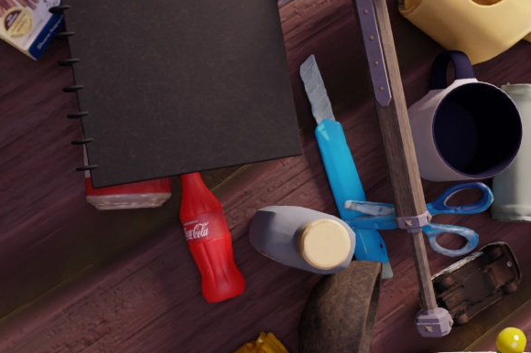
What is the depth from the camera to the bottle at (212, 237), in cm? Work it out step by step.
Opposite edges: (190, 173), (227, 300)
Real span across the line of sight ≈ 11.0 cm
Span in pixels = sqrt((227 - 190)^2 + (300 - 173)^2) = 132 px
Focal length ≈ 840 px
Depth = focal length * real span / span in pixels = 840 * 11.0 / 132 = 70.0 cm
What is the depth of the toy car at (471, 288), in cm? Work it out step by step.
Opposite edges: (438, 304), (516, 257)
Real span across the line of sight ≈ 8.2 cm
Span in pixels = sqrt((516 - 438)^2 + (304 - 257)^2) = 91 px
Depth = focal length * real span / span in pixels = 840 * 8.2 / 91 = 75.7 cm
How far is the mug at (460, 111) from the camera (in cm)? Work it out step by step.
Opposite edges: (457, 50), (457, 181)
Real span across the line of sight ≈ 11.2 cm
Span in pixels = 181 - 50 = 131 px
Depth = focal length * real span / span in pixels = 840 * 11.2 / 131 = 71.8 cm
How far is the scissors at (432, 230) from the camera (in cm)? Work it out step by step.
Opposite edges: (345, 220), (493, 197)
Real span across the line of sight ≈ 13.0 cm
Span in pixels = sqrt((493 - 345)^2 + (220 - 197)^2) = 150 px
Depth = focal length * real span / span in pixels = 840 * 13.0 / 150 = 72.8 cm
